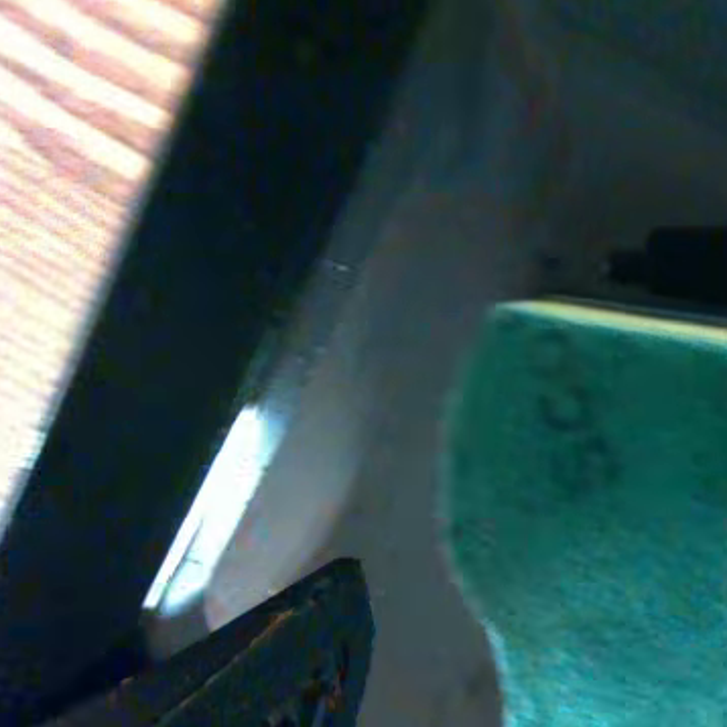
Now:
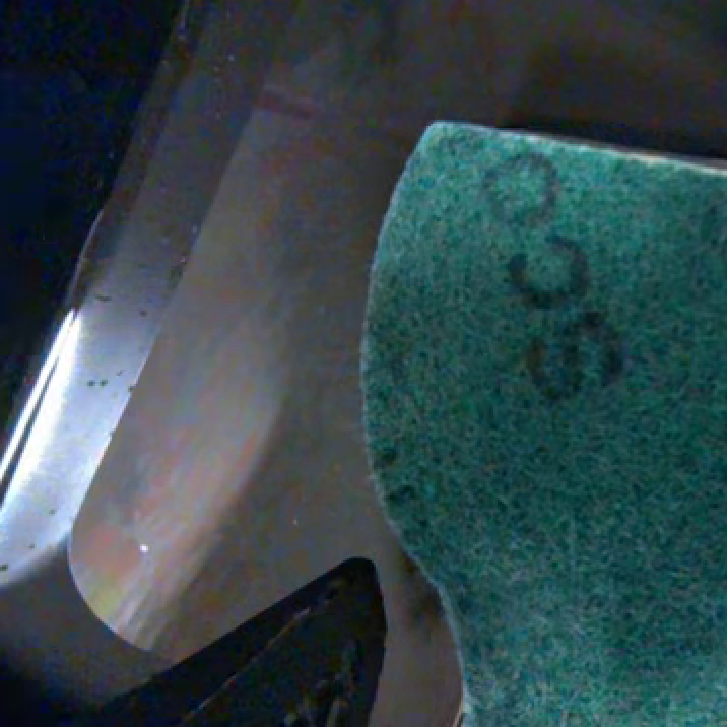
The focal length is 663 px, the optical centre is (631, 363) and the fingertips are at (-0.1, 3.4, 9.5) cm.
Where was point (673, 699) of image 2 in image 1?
[662, 723]
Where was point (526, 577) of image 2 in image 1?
[553, 624]
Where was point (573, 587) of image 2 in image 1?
[586, 632]
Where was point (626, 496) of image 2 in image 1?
[623, 565]
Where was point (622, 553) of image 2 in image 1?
[621, 607]
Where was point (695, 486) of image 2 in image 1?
[673, 558]
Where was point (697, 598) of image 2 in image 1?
[677, 642]
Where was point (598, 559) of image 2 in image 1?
[604, 611]
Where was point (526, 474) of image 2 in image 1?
[553, 548]
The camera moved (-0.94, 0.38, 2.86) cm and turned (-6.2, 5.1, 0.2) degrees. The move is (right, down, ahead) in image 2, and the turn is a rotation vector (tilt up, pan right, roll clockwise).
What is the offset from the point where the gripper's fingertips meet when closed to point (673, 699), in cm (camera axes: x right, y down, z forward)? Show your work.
Same point in image 1: (662, 723)
Lens distortion: small
Without the rotation = (662, 723) rotated by (6.2, -5.1, -0.2) degrees = (604, 635)
Parallax in x = 604 - 673 = -69 px
Pixels from centre = 604 - 631 = -27 px
Depth = (focal length * move right - pixels from centre * move ahead) / parallax = (663 * (-0.94) - (-27) * 2.86) / (-69) = (-623.22 - (-77.22)) / (-69) = -546 / (-69) = 7.9 cm
Right of the camera = (x - centre x) * depth / focal length = (673 - 631) * 7.9 / 663 = 0.5 cm
Down from the camera = (y - centre y) * depth / focal length = (699 - 363) * 7.9 / 663 = 4.0 cm
Offset = (right, down, depth) - fingertips = (0.5, 4.0, 7.9) - (-0.1, 3.4, 9.5) = (0.6, 0.6, -1.6) cm
Is that point where the fingertips would close? yes
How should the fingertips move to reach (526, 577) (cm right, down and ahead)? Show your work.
Same point in image 1: (553, 624)
Lens distortion: small
Without the rotation = (553, 624) rotated by (6.2, -5.1, -0.2) degrees = (497, 548)
Parallax in x = 497 - 526 = -29 px
Pixels from centre = 497 - 631 = -134 px
Depth = (focal length * move right - pixels from centre * move ahead) / parallax = (663 * (-0.94) - (-134) * 2.86) / (-29) = (-623.22 - (-383.24)) / (-29) = -239.98 / (-29) = 8.3 cm
Right of the camera = (x - centre x) * depth / focal length = (526 - 631) * 8.3 / 663 = -1.3 cm
Down from the camera = (y - centre y) * depth / focal length = (577 - 363) * 8.3 / 663 = 2.7 cm
Offset = (right, down, depth) - fingertips = (-1.3, 2.7, 8.3) - (-0.1, 3.4, 9.5) = (-1.2, -0.7, -1.2) cm
Is that point where the fingertips would close? maybe
